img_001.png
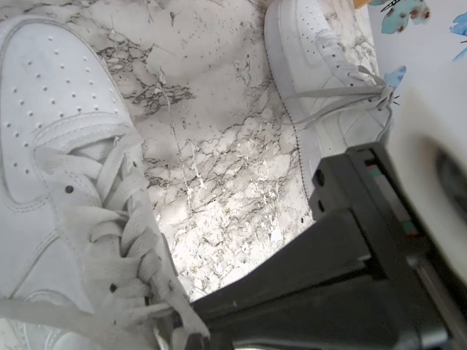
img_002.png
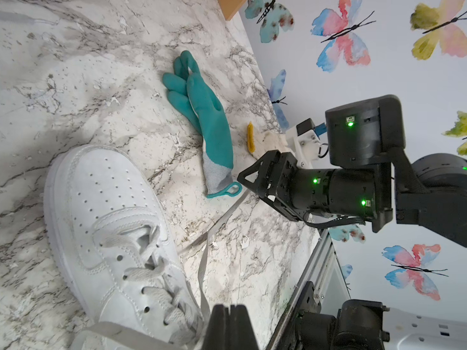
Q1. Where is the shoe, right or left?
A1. left

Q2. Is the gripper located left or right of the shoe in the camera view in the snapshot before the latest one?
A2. right

